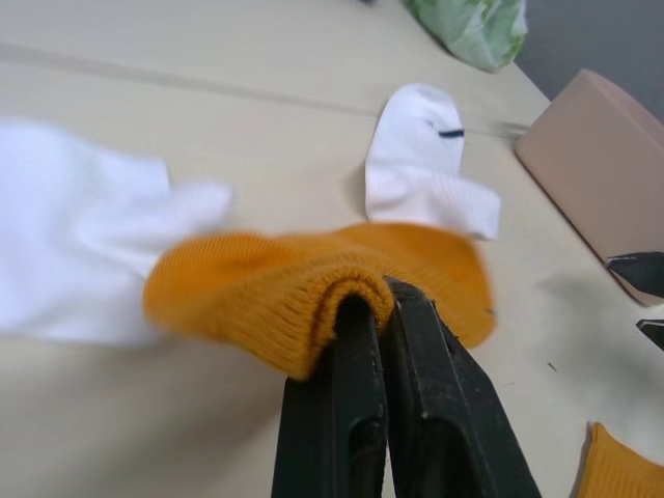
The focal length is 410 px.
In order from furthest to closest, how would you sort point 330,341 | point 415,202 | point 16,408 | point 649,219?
point 649,219, point 415,202, point 16,408, point 330,341

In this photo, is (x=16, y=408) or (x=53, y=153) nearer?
(x=16, y=408)

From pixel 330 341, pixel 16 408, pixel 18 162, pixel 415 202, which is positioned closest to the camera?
pixel 330 341

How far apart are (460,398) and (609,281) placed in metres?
0.39

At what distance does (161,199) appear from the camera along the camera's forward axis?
174mm

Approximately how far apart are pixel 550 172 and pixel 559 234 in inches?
3.18

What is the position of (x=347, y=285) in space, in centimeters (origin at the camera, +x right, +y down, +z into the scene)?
(0.3, 0.7, 6.9)

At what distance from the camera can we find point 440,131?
373 millimetres

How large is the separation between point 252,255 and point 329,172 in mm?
151

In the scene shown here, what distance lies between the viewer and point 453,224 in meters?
0.27

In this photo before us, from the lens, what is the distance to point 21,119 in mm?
186

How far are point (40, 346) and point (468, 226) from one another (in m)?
0.23

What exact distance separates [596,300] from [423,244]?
8.66 inches

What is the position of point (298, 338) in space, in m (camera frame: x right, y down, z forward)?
(-0.005, 0.014, 0.064)

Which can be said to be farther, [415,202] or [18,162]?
[415,202]

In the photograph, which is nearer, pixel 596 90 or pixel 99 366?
pixel 99 366

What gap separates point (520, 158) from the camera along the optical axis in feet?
1.50

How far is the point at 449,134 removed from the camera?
374mm

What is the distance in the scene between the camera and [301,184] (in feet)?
0.81

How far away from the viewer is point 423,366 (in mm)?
63

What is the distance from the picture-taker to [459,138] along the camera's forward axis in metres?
0.38

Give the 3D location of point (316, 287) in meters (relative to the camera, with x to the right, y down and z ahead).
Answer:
(-0.002, 0.007, 0.067)

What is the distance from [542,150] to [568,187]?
48 millimetres
